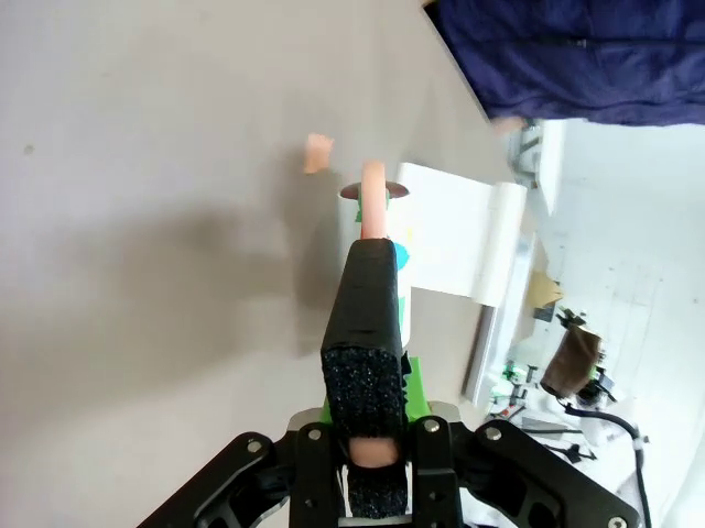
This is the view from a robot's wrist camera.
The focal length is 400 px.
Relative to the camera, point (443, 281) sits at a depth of 0.335 m.
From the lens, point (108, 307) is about 0.143 m away.
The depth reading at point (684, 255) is 3.095 m.
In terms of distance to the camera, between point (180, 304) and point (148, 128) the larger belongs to point (180, 304).
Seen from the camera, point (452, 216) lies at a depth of 0.330 m.
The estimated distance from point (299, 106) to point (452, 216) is 0.171 m.
